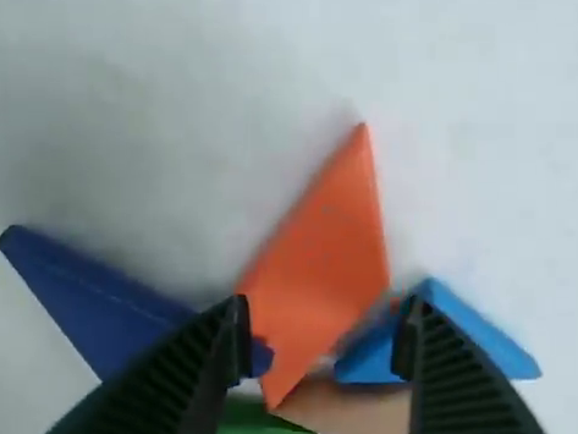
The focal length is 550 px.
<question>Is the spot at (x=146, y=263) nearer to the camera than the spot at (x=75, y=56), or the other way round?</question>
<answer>The spot at (x=75, y=56)</answer>
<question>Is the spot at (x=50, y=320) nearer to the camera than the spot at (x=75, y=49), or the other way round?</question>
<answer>The spot at (x=75, y=49)</answer>
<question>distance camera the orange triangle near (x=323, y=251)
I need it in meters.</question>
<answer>About 0.118m</answer>
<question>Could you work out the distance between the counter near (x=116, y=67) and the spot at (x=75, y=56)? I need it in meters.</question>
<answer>About 0.008m</answer>
